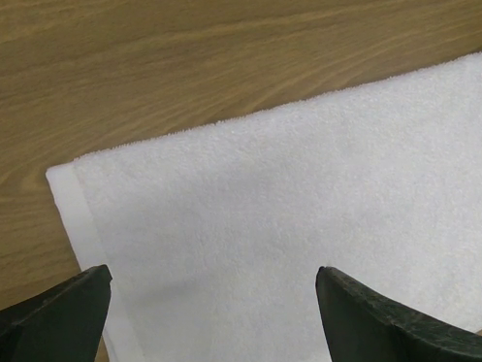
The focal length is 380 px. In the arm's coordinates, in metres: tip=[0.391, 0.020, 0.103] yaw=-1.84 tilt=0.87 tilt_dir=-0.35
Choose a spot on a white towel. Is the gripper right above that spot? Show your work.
White towel: pixel (396, 181)
Spot straight below the gripper: (205, 255)
Offset right in the image ≈ 0.124 m
Offset up in the image ≈ 0.046 m
Image right, in the arm's axes = (cos(yaw), sin(yaw)) = (cos(-1.84), sin(-1.84)) = (-0.266, -0.964)
Image up, in the arm's axes = (-sin(yaw), cos(yaw)) = (0.964, -0.266)
Move = offset right × image right + offset up × image up = 0.124 × (-0.266, -0.964) + 0.046 × (0.964, -0.266) = (0.011, -0.132) m
Target = tip + move = (0.391, 0.020) + (0.011, -0.132) = (0.402, -0.112) m
Distance to move = √(0.011² + (-0.132)²) = 0.132 m
Lined up (within 0.02 m)? 0.132 ≥ 0.02, so no
